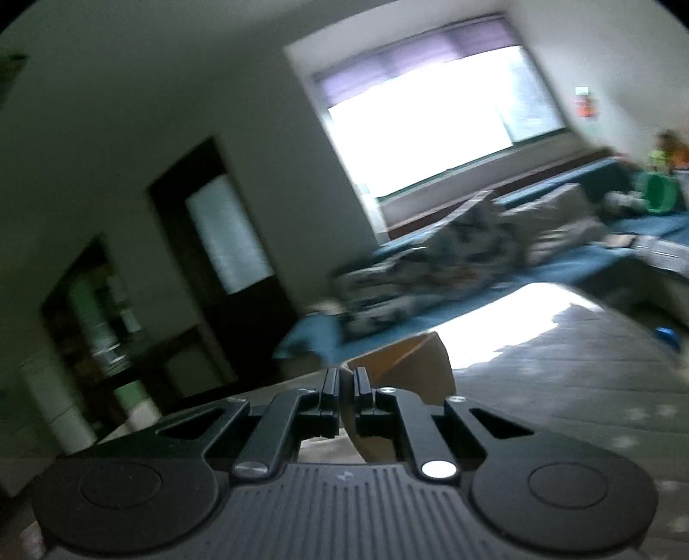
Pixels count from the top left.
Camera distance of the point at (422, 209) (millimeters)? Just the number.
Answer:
2658
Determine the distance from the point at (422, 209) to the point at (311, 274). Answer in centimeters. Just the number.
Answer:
113.6
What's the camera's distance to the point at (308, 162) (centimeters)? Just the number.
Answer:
209.4
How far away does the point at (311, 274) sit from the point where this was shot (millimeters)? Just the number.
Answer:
2355
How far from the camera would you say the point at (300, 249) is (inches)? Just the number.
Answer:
91.0
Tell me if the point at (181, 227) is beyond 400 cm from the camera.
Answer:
no
